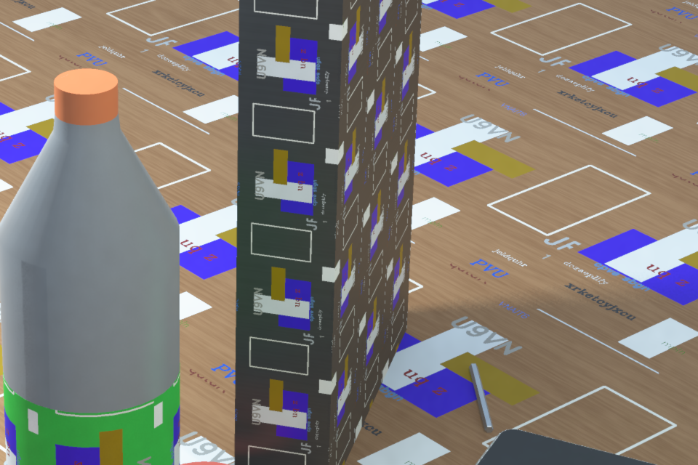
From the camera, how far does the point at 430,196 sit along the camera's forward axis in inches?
69.83

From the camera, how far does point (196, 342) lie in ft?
5.180

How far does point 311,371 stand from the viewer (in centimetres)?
138.5

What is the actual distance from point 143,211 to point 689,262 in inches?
24.01

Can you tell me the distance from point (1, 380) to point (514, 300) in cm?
34.4

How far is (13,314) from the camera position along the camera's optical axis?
1198 mm

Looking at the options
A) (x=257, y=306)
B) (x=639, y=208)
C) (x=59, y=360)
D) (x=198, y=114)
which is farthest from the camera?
(x=198, y=114)

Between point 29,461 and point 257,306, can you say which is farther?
point 257,306

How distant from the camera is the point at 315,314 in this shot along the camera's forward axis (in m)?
1.367

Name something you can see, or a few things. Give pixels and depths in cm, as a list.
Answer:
- bottle [90, 296]: 117.5 cm

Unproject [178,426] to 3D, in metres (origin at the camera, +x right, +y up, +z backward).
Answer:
(-0.086, -0.098, -1.253)

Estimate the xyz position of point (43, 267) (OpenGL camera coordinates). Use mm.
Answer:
(-144, -17, -1172)

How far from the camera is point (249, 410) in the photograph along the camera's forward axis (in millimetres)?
1406

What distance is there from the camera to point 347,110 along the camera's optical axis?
1327 millimetres

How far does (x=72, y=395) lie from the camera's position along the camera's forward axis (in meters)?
1.201

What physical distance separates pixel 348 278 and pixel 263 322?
0.055 metres

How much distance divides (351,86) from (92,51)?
0.692 m

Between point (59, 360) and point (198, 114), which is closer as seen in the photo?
point (59, 360)
